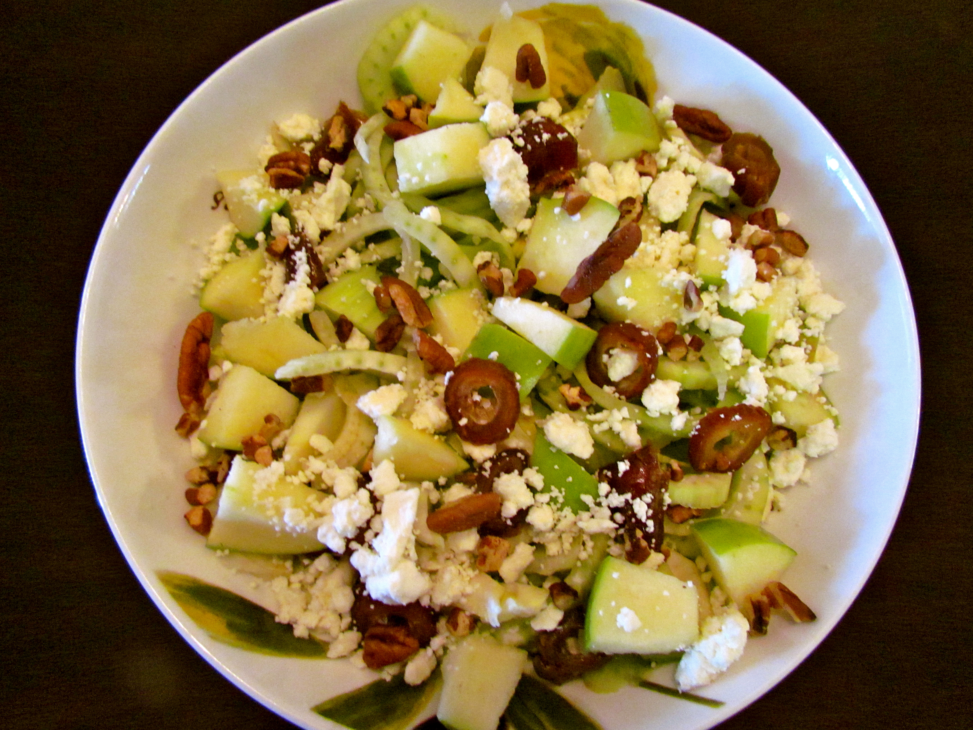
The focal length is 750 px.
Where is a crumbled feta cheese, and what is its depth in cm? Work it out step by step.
Location: (505, 181)
Endpoints: (495, 139), (516, 225)
Size in pixels = sqrt((516 - 495)^2 + (225 - 139)^2) = 89 px
Actual size ≈ 2.5 cm
Depth = focal length * actual size / size in pixels = 750 * 2.5 / 89 = 21.1 cm
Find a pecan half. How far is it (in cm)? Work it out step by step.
Location: (195, 366)
Endpoints: (191, 431), (201, 312)
Size in pixels = sqrt((201 - 191)^2 + (431 - 312)^2) = 119 px
Actual size ≈ 3.4 cm
Depth = focal length * actual size / size in pixels = 750 * 3.4 / 119 = 21.4 cm
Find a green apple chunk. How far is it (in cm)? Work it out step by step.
Location: (265, 514)
Endpoints: (219, 505), (316, 524)
Size in pixels = sqrt((316 - 219)^2 + (524 - 505)^2) = 99 px
Actual size ≈ 2.6 cm
Depth = focal length * actual size / size in pixels = 750 * 2.6 / 99 = 19.7 cm
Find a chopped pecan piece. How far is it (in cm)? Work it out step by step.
Location: (602, 263)
Endpoints: (565, 301), (638, 227)
Size in pixels = sqrt((638 - 565)^2 + (301 - 227)^2) = 104 px
Actual size ≈ 2.8 cm
Depth = focal length * actual size / size in pixels = 750 * 2.8 / 104 = 20.2 cm
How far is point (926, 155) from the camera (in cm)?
26.9
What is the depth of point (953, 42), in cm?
27.6
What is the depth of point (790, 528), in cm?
22.8
